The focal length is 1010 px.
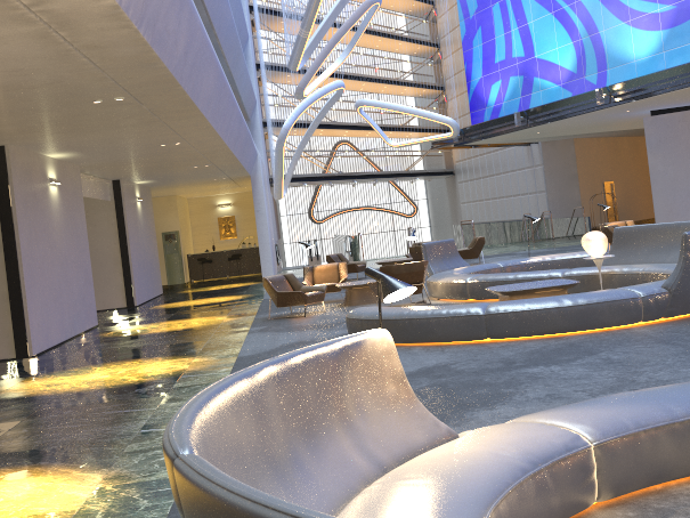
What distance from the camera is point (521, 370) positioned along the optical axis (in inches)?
371

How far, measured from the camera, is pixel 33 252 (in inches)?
661

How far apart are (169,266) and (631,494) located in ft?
113

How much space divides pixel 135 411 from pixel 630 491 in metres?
5.66

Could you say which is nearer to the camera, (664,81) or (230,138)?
(230,138)

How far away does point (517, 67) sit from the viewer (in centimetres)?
3835

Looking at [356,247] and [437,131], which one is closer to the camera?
[356,247]

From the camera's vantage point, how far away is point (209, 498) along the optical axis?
2.24m

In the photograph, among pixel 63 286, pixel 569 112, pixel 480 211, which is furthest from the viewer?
pixel 480 211

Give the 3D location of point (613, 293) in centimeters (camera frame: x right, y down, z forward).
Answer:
(301, 39, 1154)

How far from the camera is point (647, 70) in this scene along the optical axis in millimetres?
31307

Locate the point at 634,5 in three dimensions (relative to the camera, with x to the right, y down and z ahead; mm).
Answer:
(8933, -7845, 31453)

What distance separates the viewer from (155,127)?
53.1ft

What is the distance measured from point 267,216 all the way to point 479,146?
47.3ft

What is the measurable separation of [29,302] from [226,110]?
5.05 meters

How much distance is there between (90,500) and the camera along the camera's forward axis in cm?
632

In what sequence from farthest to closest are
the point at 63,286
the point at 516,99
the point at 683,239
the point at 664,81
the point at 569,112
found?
the point at 516,99
the point at 569,112
the point at 664,81
the point at 63,286
the point at 683,239

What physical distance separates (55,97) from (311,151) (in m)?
36.0

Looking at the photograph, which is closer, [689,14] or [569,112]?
[689,14]

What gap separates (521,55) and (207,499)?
3724 centimetres

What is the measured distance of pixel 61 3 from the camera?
24.9ft

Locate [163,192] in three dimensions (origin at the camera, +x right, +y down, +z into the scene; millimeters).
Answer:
(-6540, -2406, 36115)

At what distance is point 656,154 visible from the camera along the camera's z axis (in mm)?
34344
